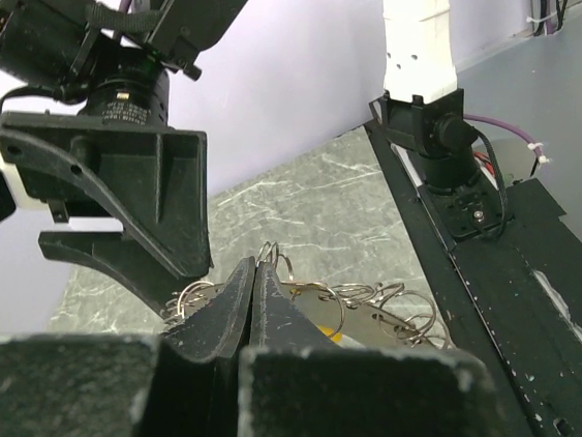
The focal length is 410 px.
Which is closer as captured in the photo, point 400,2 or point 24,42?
point 24,42

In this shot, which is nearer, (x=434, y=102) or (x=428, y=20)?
(x=428, y=20)

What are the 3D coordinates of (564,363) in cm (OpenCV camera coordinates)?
(23.2, 12.3, 34.8)

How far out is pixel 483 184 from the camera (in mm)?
503

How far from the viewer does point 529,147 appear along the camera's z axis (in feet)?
1.70

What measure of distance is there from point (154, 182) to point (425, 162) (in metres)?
0.39

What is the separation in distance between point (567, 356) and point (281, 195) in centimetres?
47.1

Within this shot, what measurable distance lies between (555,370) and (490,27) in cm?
59.4

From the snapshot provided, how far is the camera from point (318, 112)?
2.568ft

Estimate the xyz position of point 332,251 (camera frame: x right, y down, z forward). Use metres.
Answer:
(0.057, 0.045, 0.565)

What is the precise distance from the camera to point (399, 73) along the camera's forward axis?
17.11 inches

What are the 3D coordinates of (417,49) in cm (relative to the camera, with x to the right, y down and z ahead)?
(12.4, -16.6, 40.3)

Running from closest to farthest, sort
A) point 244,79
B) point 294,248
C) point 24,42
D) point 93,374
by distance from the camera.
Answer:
point 93,374 → point 24,42 → point 294,248 → point 244,79

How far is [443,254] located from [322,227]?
18.6 centimetres

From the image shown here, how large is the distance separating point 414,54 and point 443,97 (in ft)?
0.19

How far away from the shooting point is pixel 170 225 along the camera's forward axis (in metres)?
0.19

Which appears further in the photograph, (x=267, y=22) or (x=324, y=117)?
(x=324, y=117)

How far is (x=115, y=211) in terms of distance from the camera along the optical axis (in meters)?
0.19

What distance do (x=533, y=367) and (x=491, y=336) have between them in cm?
4.5

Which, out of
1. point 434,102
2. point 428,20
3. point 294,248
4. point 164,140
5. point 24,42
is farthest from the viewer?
point 294,248

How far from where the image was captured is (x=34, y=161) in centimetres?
19.6

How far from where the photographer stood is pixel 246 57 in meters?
0.71

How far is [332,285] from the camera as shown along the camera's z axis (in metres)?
0.52
